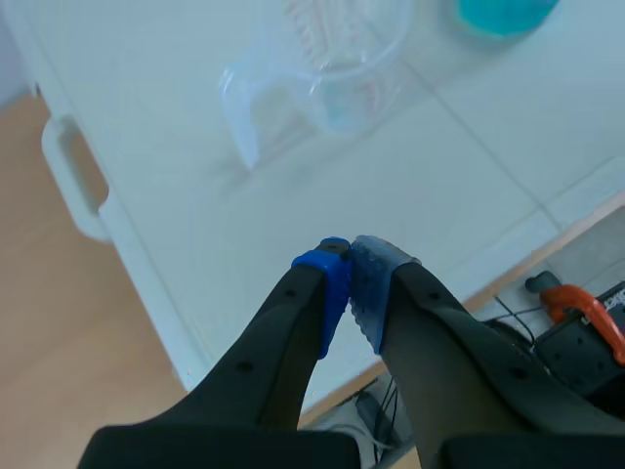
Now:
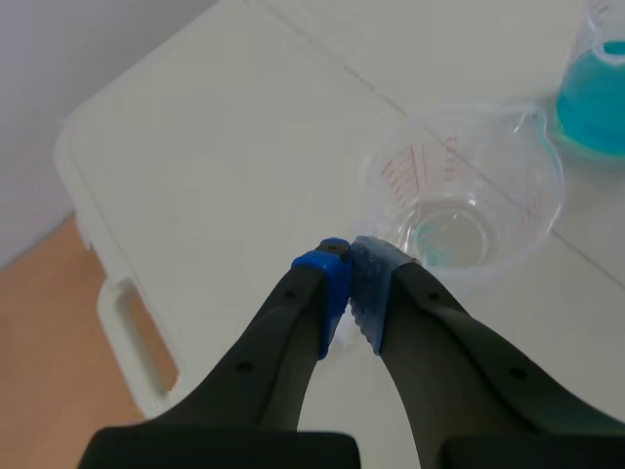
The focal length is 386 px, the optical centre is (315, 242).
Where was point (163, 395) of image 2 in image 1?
[96, 212]
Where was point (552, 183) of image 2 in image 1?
[438, 50]
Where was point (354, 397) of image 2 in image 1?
[250, 210]
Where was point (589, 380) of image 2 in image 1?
[430, 200]
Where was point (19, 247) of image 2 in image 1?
out of view
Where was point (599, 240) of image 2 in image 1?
[463, 98]
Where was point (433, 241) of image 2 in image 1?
[332, 92]
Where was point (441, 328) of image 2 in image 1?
on the gripper
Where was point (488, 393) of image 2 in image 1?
on the gripper
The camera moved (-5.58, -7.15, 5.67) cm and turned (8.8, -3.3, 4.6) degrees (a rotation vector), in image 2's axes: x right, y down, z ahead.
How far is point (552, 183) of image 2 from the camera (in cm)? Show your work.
Match in image 1: (438, 50)
Lens distortion: small
With the camera's turn undone = (438, 50) rotated by (-8.8, 3.3, -4.6) degrees = (441, 107)
Disparity in x = 441 - 552 = -111 px
Pixels from centre = 441 - 315 = 126 px
Depth = (focal length · move right - pixels from centre · move ahead) / disparity = (386 · (-5.58) - 126 · 5.67) / (-111) = (-2153.88 - 714.42) / (-111) = -2868.3 / (-111) = 25.8 cm
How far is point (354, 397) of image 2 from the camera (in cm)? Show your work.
Match in image 1: (250, 210)
Lens distortion: small
With the camera's turn undone = (250, 210) rotated by (-8.8, 3.3, -4.6) degrees = (273, 274)
Disparity in y = 274 - 397 = -123 px
Pixels from centre = 274 - 242 = 32 px
Depth = (focal length · move down - pixels from centre · move ahead) / disparity = (386 · (-7.15) - 32 · 5.67) / (-123) = (-2759.9 - 181.44) / (-123) = -2941.34 / (-123) = 23.9 cm
